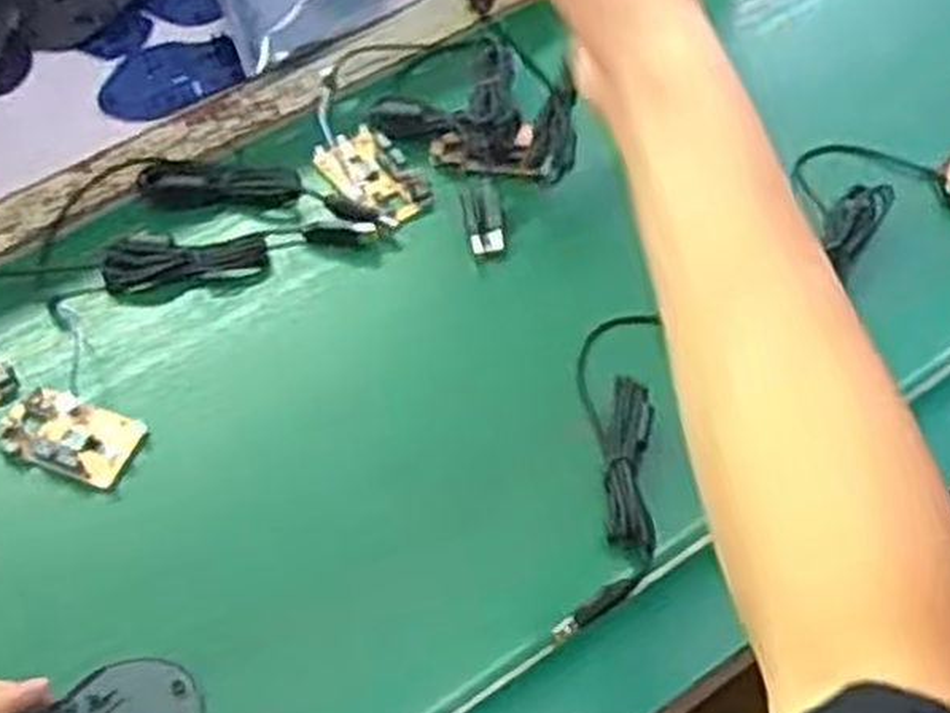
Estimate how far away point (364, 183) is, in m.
0.746
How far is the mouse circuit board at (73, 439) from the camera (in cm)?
65.7
